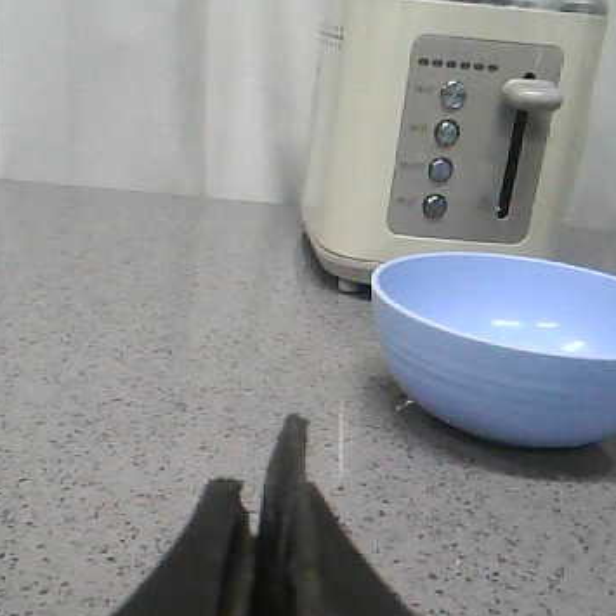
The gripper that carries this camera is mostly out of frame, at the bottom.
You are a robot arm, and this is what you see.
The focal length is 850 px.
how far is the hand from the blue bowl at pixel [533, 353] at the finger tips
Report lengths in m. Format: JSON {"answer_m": 0.21}
